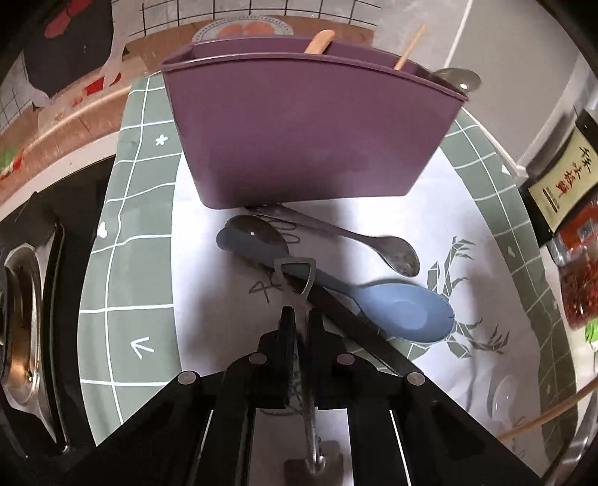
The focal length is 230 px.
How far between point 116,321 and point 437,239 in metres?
0.247

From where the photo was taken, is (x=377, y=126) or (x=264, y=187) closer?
(x=377, y=126)

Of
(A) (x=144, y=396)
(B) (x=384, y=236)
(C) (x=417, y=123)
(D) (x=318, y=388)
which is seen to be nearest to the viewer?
(D) (x=318, y=388)

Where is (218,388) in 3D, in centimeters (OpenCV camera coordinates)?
(-2.9, 4.7, 6.6)

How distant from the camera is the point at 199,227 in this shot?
148mm

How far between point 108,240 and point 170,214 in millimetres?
57

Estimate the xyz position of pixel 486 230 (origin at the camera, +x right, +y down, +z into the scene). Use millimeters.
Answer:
(204, -24, 188)

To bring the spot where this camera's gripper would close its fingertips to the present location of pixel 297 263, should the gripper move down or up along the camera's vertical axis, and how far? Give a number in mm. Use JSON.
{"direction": "up", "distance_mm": 28}

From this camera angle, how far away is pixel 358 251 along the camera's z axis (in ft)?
0.511

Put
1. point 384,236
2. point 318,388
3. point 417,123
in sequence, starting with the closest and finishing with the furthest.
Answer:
point 318,388, point 417,123, point 384,236

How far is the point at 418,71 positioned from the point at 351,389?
0.221 meters

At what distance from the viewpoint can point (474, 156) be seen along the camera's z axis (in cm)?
21.2

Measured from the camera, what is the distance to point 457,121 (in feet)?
0.726

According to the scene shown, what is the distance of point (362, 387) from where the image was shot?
63 mm

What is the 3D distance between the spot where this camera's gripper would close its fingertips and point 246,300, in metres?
0.032

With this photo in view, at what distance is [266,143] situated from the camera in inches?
4.59

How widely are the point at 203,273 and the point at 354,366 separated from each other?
0.105 m

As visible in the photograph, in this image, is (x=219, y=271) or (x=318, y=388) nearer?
(x=318, y=388)

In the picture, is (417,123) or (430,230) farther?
(430,230)

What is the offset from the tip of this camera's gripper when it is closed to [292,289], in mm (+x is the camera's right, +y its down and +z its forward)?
(-4, -13, 7)

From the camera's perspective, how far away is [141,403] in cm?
8.8

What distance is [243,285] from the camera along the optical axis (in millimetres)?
135

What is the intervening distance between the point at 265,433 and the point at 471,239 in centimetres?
23.1

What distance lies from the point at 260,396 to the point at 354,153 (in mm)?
140

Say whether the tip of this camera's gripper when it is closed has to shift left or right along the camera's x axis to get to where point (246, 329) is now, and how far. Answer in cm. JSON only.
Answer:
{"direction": "left", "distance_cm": 3.0}

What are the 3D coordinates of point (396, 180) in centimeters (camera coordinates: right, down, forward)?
(7.8, -5.8, 16.7)

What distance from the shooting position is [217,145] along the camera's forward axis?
11.1 centimetres
